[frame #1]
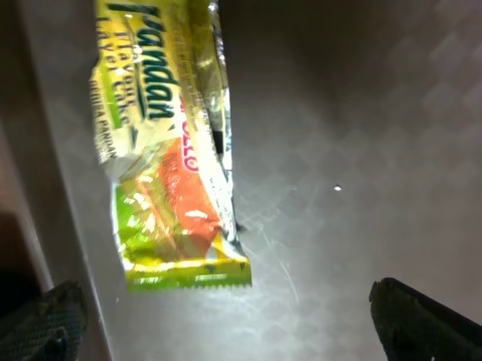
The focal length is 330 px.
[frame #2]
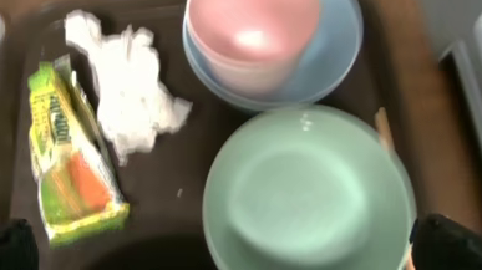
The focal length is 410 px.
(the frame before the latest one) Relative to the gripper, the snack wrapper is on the left.
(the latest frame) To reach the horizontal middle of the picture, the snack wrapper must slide right.
